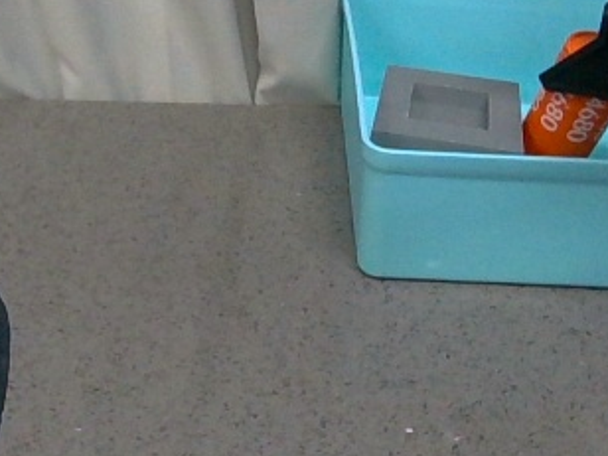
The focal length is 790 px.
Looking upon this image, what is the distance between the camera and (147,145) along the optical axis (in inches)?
23.60

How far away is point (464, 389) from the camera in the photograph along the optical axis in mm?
436

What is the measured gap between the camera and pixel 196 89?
646 mm

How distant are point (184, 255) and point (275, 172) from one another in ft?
0.366

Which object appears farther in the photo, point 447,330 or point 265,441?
point 447,330

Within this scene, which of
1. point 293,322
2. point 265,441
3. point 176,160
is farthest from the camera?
point 176,160

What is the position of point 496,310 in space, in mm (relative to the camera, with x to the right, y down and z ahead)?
(114, 48, 484)

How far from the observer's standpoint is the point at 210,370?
43.3 cm

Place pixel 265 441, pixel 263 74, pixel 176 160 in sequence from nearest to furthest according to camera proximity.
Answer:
pixel 265 441 → pixel 176 160 → pixel 263 74

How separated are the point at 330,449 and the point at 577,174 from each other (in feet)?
0.645

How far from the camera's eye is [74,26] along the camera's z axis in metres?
0.607

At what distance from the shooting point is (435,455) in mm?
402

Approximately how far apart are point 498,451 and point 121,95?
41.2 cm

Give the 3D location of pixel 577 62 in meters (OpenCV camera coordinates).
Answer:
(0.158, -0.096, 0.459)

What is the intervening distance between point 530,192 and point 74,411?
10.67 inches

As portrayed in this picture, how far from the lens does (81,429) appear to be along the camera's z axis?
397mm

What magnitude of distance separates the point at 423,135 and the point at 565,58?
0.318ft

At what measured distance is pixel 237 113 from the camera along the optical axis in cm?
64.4

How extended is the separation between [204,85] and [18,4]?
161mm

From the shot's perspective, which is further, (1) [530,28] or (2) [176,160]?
(1) [530,28]

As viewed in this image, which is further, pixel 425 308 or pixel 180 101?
pixel 180 101

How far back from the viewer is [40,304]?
461mm

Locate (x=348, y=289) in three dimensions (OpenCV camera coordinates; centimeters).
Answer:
(2.6, 3.6, 49.0)
